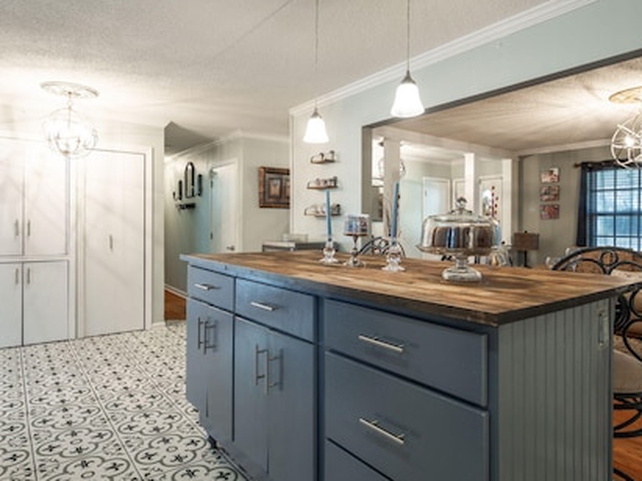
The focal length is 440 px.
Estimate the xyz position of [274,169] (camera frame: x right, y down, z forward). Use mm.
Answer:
(-631, -978, 5993)

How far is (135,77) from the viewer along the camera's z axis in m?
3.51

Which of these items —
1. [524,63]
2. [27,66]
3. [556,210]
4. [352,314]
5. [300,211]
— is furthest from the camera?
[556,210]

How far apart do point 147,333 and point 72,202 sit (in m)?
1.57

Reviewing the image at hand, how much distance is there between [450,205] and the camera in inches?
336

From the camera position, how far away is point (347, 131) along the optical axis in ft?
12.6

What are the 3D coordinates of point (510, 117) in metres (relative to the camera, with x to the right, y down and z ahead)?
(2.09, -1.36, 4.81)

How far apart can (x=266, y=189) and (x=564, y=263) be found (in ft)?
14.2

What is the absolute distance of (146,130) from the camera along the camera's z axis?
196 inches

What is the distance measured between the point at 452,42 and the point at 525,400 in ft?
7.97

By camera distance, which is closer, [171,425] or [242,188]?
[171,425]

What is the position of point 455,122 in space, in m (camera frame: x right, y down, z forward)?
(1.53, -1.35, 4.96)

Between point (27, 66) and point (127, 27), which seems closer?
point (127, 27)

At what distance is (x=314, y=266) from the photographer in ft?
6.53

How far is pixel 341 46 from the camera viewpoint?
2889 mm

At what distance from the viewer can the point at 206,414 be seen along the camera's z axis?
7.45 feet

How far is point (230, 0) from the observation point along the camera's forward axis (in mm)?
2284

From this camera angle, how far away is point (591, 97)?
13.2ft

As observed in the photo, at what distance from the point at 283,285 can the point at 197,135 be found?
4842 millimetres

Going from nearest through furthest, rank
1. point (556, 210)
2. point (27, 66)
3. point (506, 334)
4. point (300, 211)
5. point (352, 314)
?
point (506, 334) → point (352, 314) → point (27, 66) → point (300, 211) → point (556, 210)

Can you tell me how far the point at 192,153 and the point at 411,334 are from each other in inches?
263

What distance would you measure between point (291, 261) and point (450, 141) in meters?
4.46
